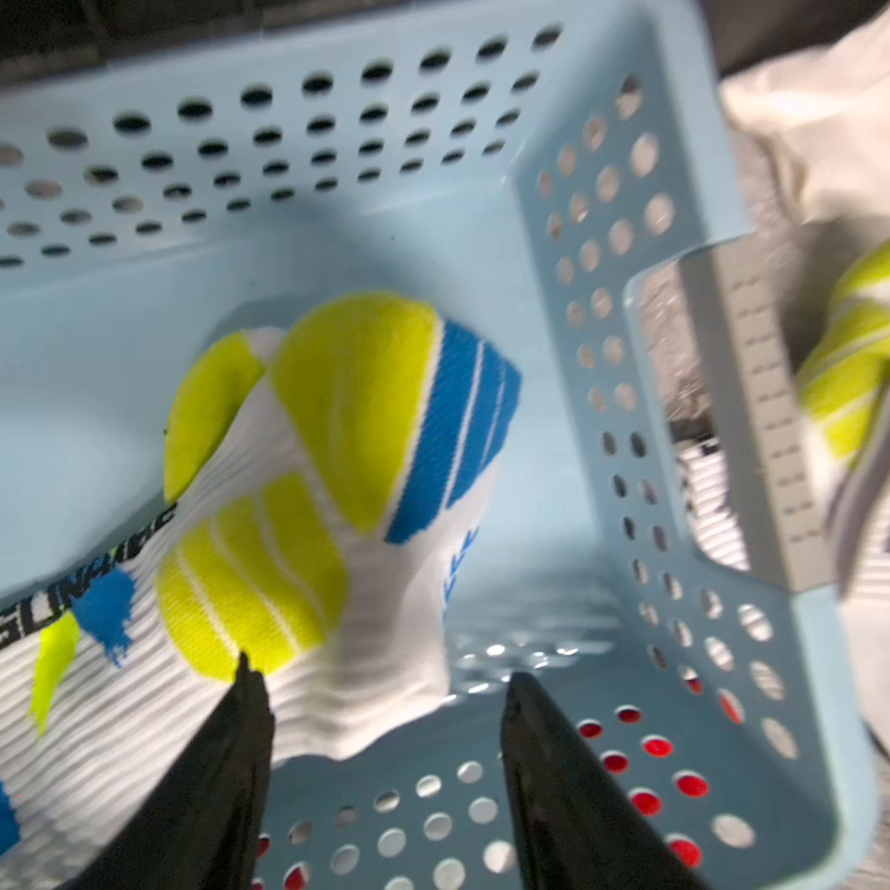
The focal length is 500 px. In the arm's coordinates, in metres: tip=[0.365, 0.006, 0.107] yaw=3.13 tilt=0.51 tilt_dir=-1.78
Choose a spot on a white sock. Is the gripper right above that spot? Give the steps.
White sock: pixel (298, 561)
Spot straight below the gripper: (380, 659)
Gap right in the image: about -0.019 m
Gap up in the image: about 0.020 m
Image right, in the arm's axes = (cos(yaw), sin(yaw)) = (cos(3.13), sin(3.13)) = (-1.000, 0.012)
Image up, in the arm's axes = (-sin(yaw), cos(yaw)) = (-0.012, -1.000)
Move = gap right * image right + gap up * image up = -0.019 * (-1.000, 0.012) + 0.020 * (-0.012, -1.000) = (0.019, -0.020) m
Target = tip + move = (0.365, 0.006) + (0.019, -0.020) = (0.384, -0.014) m
Length of the move = sqrt(0.019^2 + (-0.020)^2) = 0.028 m
Lined up (within 0.02 m)? 0.028 >= 0.02, so no
